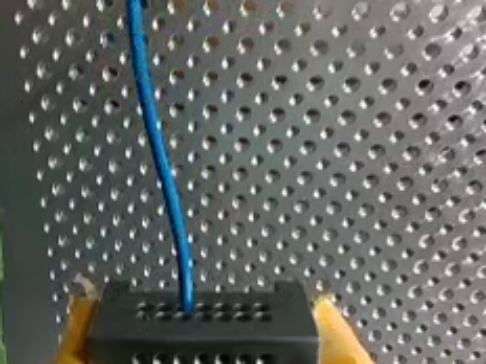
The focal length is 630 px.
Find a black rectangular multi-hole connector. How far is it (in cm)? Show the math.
Position in the image: (244, 339)
Edge pixels: (89, 333), (317, 333)
Size in pixels = 317 - 89 = 228 px
Real size ≈ 4.1 cm
Distance = focal length * real size / size in pixels = 630 * 4.1 / 228 = 11.3 cm
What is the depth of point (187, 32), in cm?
35.5
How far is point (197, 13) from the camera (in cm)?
34.9
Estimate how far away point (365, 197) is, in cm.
39.4
